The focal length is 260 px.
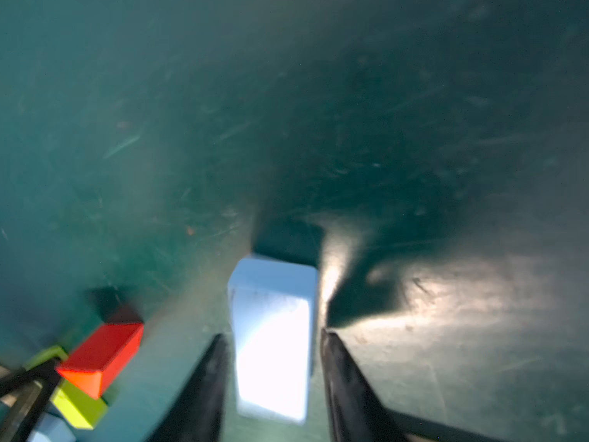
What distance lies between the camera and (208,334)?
4.95 inches

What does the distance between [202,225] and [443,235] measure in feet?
0.27

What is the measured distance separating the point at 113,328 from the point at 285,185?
0.433 feet

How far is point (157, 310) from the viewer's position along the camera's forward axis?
5.07 inches

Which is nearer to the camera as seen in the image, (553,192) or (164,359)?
(553,192)

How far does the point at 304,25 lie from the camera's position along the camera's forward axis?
0.07 meters

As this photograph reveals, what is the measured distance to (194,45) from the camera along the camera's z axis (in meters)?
0.08

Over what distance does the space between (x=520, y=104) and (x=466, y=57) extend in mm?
16

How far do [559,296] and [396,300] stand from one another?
4.1 cm

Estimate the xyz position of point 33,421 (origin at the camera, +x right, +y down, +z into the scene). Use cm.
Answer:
(-15.8, 11.3, 14.4)

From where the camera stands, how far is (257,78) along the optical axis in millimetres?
76

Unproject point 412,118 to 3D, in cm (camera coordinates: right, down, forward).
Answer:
(3.1, -2.5, 7.2)

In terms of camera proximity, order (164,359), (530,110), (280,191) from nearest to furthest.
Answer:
(530,110), (280,191), (164,359)

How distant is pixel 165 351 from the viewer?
140mm

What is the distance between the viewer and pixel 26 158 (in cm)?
11.2

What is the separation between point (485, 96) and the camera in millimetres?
67

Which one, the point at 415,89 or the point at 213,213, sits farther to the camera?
the point at 213,213

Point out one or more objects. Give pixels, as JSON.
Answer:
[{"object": "light blue bar", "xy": [273, 307]}]
